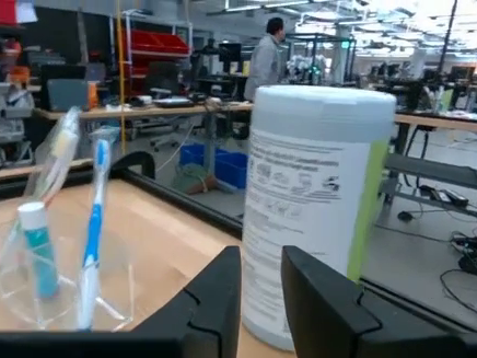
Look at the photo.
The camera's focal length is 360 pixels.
Input: If you cut the picture in two and binned the half without the teal toothpaste tube near [38, 254], which half, left or right, did you bin?
Output: right
Input: Which is safer from a crop that removes the bottom part of the photo, the teal toothpaste tube near [38, 254] or the wrapped toothbrush near [54, 153]?
Output: the wrapped toothbrush
Input: Which of the gripper's sides, right or left, faces away from the wrapped toothbrush near [54, 153] from the wrist camera's view?
Output: right
Input: Hit the teal toothpaste tube near [38, 254] from its left side, as seen in the image: would it move toward the picture's middle?
Output: yes
Input: If a loop walks image rows from top to bottom, which of the wrapped toothbrush near [54, 153] or the teal toothpaste tube near [38, 254] does it hit last?
Output: the teal toothpaste tube
